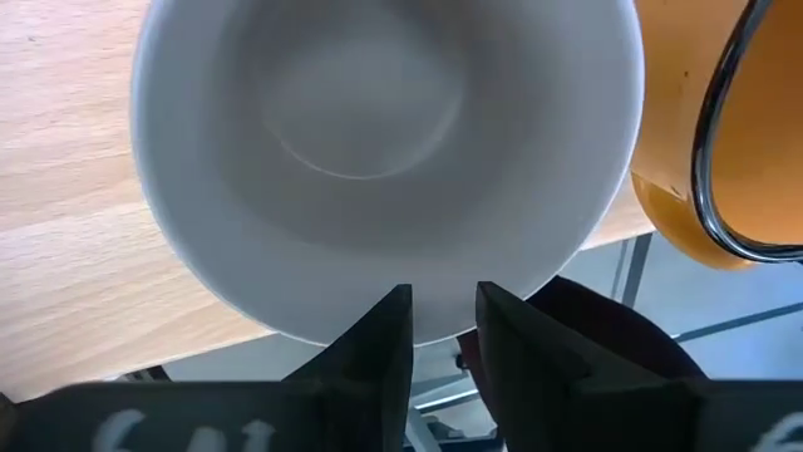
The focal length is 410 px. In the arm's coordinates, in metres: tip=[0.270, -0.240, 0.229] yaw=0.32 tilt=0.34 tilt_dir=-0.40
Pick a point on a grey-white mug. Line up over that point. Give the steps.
Grey-white mug: at (378, 151)
Spot straight below the gripper: (418, 251)
Offset right in the picture ≈ -0.003 m
Offset up in the picture ≈ 0.016 m
Picture right, in the arm's axes = (cos(yaw), sin(yaw)) = (cos(0.32), sin(0.32)) = (0.949, 0.315)
Picture up, in the arm's axes = (-sin(yaw), cos(yaw)) = (-0.315, 0.949)
Move = offset right × picture right + offset up × picture up = -0.003 × (0.949, 0.315) + 0.016 × (-0.315, 0.949) = (-0.008, 0.014) m
Goal = tip + move = (0.270, -0.240) + (-0.008, 0.014) = (0.262, -0.226) m
Distance to move = √((-0.008)² + 0.014²) = 0.016 m
Lined up before the move (within 0.02 m)? 0.016 < 0.02, so yes
